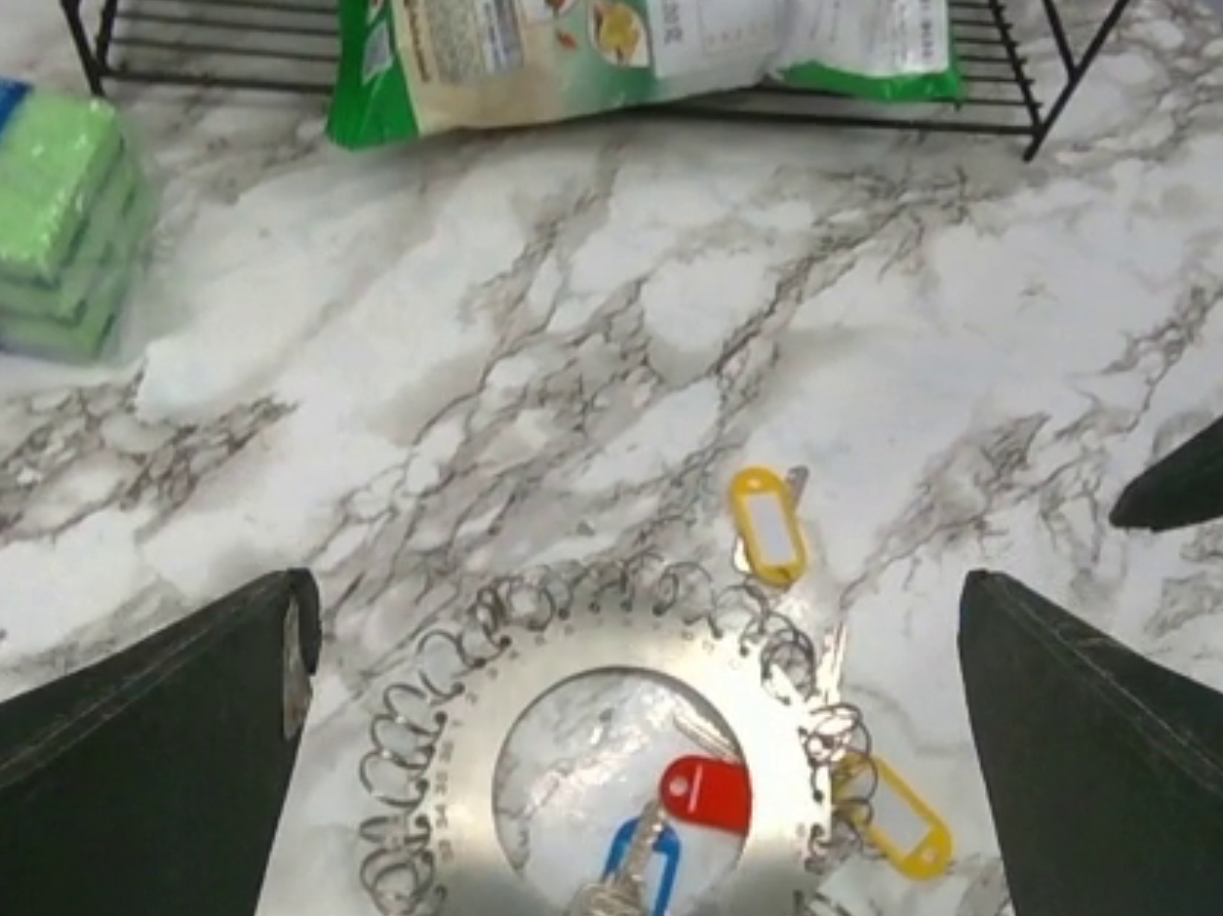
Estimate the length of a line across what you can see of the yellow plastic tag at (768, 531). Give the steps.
Actual size ≈ 4.8 cm
Endpoints: (753, 470), (783, 586)
Size in pixels = √((783 - 753)² + (586 - 470)²) = 120 px
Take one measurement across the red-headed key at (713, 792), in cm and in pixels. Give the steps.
Actual size ≈ 3.1 cm
Endpoints: (661, 779), (749, 801)
Size in pixels = √((749 - 661)² + (801 - 779)²) = 91 px
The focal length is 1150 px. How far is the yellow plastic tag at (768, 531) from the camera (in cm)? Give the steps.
Distance = focal length · actual size / size in pixels = 1150 · 4.8 / 120 = 46.0 cm
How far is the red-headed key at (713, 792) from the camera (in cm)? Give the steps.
Distance = focal length · actual size / size in pixels = 1150 · 3.1 / 91 = 39.2 cm
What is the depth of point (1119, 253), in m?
0.547
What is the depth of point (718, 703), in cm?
39.9
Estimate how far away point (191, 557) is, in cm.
39.3
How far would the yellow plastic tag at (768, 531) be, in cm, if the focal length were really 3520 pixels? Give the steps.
Distance = focal length · actual size / size in pixels = 3520 · 4.8 / 120 = 140.8 cm
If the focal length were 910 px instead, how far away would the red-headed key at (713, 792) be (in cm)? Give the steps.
Distance = focal length · actual size / size in pixels = 910 · 3.1 / 91 = 31.0 cm
